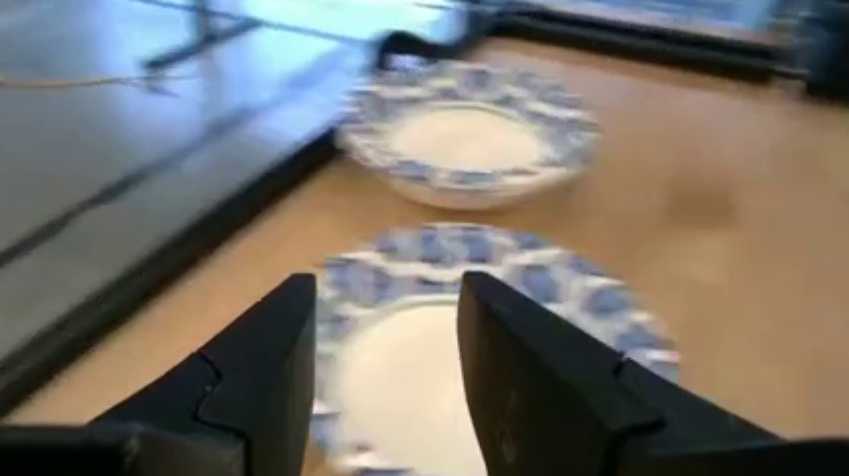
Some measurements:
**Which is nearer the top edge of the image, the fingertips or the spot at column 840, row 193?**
The spot at column 840, row 193

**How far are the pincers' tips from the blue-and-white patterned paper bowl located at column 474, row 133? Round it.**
About 43 centimetres

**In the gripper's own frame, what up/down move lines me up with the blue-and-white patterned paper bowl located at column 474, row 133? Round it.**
Down: 8 centimetres

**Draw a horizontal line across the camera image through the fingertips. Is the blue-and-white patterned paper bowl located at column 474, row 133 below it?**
No

